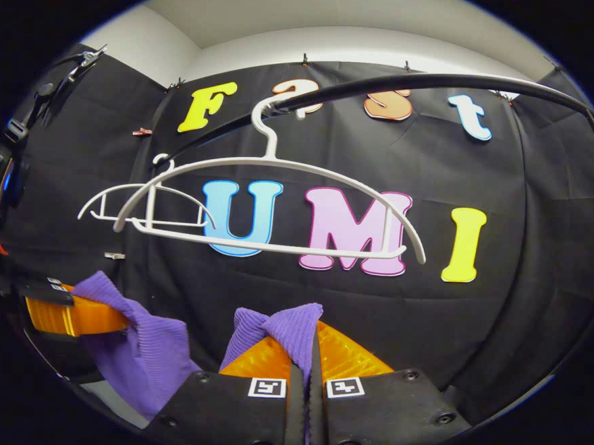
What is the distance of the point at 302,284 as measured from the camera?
27.58 inches

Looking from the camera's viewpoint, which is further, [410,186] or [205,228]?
[205,228]

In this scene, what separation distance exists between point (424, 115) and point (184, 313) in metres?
1.380

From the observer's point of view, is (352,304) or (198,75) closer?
(352,304)

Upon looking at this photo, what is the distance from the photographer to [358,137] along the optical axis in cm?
69.0

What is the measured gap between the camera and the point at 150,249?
80.2 cm

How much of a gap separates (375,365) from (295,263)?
642mm

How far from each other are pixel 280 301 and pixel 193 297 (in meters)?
0.397

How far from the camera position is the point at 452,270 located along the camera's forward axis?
1.927 feet

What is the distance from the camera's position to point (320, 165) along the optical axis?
2.337ft

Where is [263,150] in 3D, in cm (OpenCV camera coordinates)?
(-12.5, -30.4, 75.7)

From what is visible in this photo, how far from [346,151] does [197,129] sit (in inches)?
26.40

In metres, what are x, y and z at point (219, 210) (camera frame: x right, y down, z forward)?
(-0.287, -0.049, 0.768)

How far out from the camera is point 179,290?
812mm

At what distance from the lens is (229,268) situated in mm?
766

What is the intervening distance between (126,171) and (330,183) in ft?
3.161

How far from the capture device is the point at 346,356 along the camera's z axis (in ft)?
0.284

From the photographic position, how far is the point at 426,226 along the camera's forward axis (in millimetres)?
620

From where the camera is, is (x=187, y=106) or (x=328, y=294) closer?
(x=328, y=294)

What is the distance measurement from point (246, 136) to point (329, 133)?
31.9cm

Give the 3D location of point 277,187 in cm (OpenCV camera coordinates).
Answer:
(-6.9, -13.7, 73.1)
